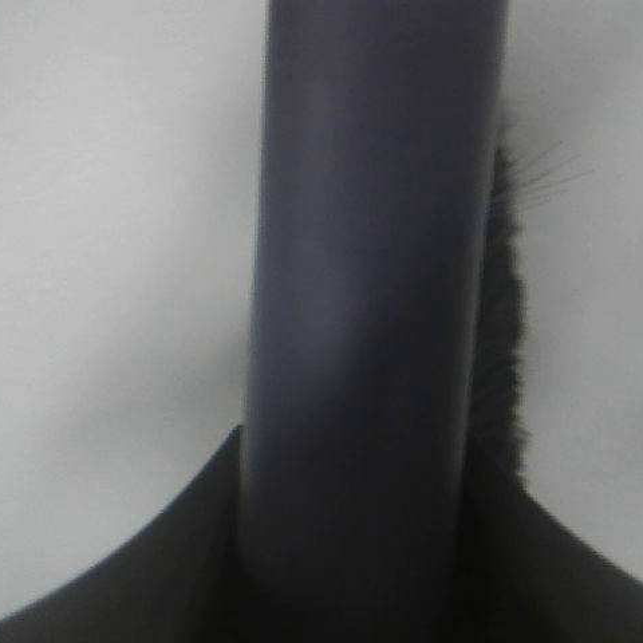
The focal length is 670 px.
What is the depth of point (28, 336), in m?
0.14
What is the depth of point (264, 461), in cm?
8.6
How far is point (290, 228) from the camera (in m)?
0.08
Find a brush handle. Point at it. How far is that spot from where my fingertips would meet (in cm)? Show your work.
Where the fingertips would meet: at (347, 472), depth ≈ 12.0 cm
Brush handle: at (382, 86), depth ≈ 7.8 cm
Forward = object depth - fingertip depth = 7.8 - 12.0 = -4.2 cm
Right of the fingertips ≈ 0.4 cm
Down from the fingertips ≈ -5.6 cm
Total distance = √(forward² + right² + down²) = √((-4.2)² + 0.4² + (-5.6)²) = 7.0 cm
